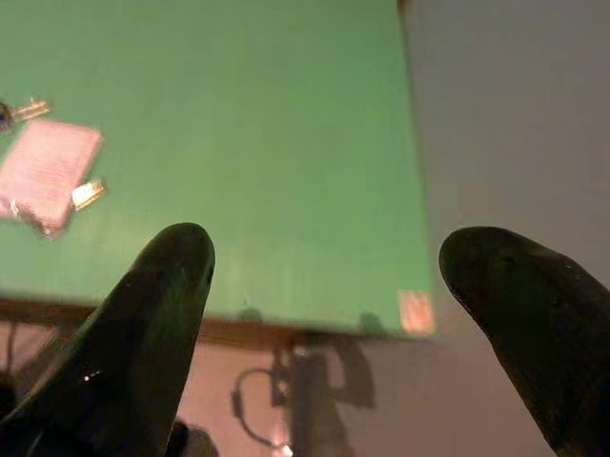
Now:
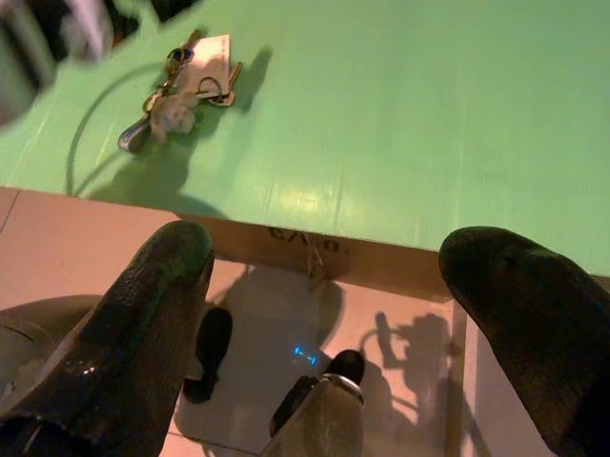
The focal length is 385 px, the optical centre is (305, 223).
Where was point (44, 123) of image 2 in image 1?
out of view
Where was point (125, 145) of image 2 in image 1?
out of view
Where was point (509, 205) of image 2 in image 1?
[280, 250]
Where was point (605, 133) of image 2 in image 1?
[371, 185]
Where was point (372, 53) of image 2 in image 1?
[157, 78]
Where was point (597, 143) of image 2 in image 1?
[363, 193]
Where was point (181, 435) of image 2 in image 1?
out of view
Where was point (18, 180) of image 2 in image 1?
out of view
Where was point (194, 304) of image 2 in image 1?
on the gripper
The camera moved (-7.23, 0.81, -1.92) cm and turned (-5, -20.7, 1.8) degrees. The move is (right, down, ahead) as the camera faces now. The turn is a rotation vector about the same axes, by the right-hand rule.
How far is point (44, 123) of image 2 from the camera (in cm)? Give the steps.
In image 1: out of view, so can't triangulate
Depth by eye ≈ 37.6 cm
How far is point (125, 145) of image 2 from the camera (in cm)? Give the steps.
In image 1: out of view, so can't triangulate
Depth by eye ≈ 33.9 cm
